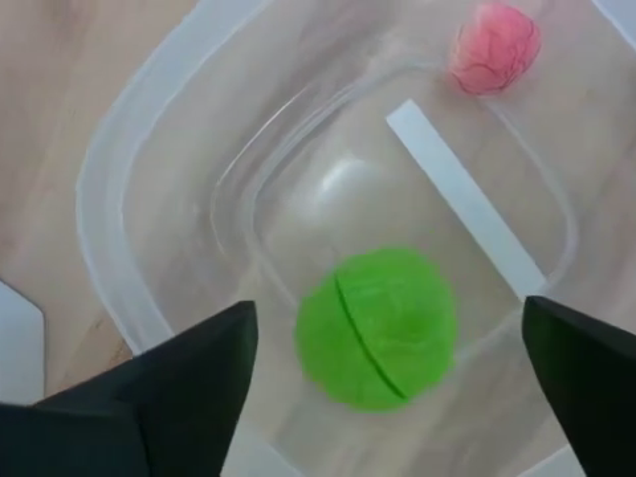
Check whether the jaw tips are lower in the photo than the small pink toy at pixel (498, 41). yes
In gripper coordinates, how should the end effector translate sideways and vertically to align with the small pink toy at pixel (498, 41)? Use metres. right by 0.036 m / up by 0.069 m
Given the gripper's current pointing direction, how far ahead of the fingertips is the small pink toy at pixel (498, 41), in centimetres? approximately 5.0 cm
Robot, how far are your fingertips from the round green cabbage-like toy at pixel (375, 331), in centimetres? approximately 1.6 cm
